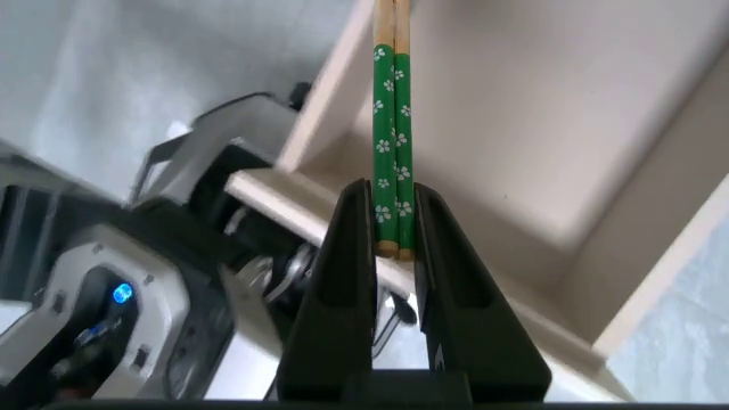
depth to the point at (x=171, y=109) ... 95 cm
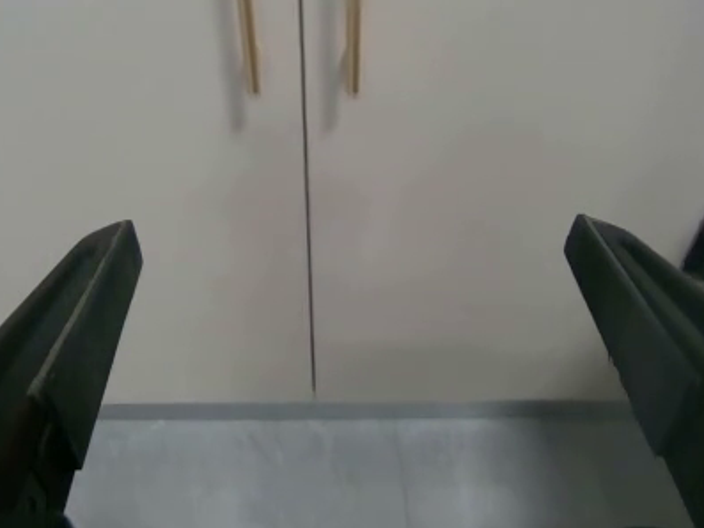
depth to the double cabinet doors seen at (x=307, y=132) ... 51 cm
